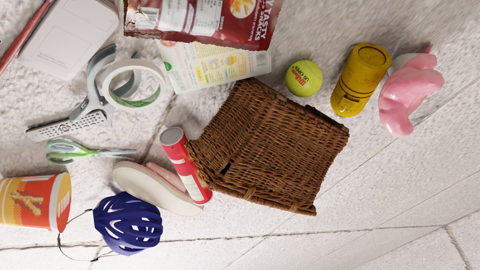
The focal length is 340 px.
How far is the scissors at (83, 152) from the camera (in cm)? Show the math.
Edge pixels: (47, 153), (135, 153)
True span across the line of sight ≈ 18.0 cm
Span in the image = 135 − 47 = 88 px
Distance = focal length × true span ÷ span in the image = 340 × 18.0 ÷ 88 = 69.5 cm
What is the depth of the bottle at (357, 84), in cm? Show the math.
Edge pixels: (378, 45), (336, 114)
True span across the line of sight ≈ 15.6 cm
Span in the image = √((378 − 336)² + (114 − 45)²) = 81 px
Distance = focal length × true span ÷ span in the image = 340 × 15.6 ÷ 81 = 65.5 cm
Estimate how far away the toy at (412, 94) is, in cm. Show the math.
Edge pixels: (432, 46), (381, 123)
True span across the line of sight ≈ 16.6 cm
Span in the image = √((432 − 381)² + (123 − 46)²) = 92 px
Distance = focal length × true span ÷ span in the image = 340 × 16.6 ÷ 92 = 61.3 cm
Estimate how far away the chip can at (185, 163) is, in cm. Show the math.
Edge pixels: (167, 128), (207, 201)
True span across the line of sight ≈ 18.1 cm
Span in the image = √((207 − 167)² + (201 − 128)²) = 83 px
Distance = focal length × true span ÷ span in the image = 340 × 18.1 ÷ 83 = 74.1 cm
